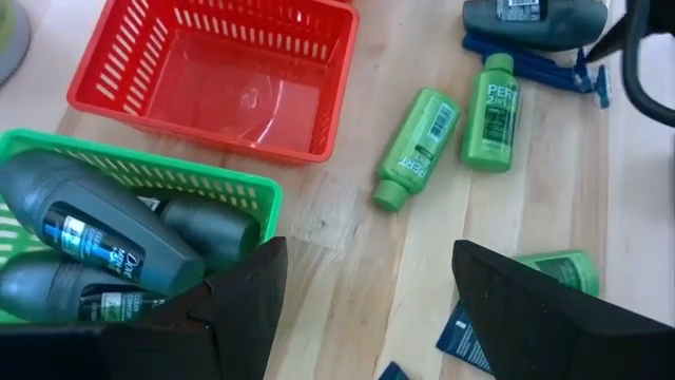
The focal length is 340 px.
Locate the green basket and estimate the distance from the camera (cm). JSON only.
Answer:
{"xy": [138, 181], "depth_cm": 21.2}

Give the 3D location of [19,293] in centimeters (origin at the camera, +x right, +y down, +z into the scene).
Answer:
(-16.2, 5.1, 17.1)

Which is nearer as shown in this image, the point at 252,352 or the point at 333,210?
the point at 252,352

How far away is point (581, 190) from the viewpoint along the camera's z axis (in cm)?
28.6

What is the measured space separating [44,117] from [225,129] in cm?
12.5

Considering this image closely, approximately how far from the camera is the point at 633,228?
28.4cm

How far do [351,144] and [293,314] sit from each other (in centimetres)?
13.2

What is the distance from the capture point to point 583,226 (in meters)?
0.279

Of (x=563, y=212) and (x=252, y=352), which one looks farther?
(x=563, y=212)

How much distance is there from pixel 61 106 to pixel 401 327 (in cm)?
29.1

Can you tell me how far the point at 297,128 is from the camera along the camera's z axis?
262 millimetres

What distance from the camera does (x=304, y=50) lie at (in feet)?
0.876

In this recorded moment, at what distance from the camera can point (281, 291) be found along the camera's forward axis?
97 millimetres

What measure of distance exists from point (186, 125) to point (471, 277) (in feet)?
0.750

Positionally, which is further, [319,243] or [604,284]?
[604,284]

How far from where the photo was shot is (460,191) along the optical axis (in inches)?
10.65

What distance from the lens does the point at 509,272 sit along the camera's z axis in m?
0.080

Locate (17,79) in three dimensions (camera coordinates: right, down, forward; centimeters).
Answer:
(-23.2, -8.1, 24.3)
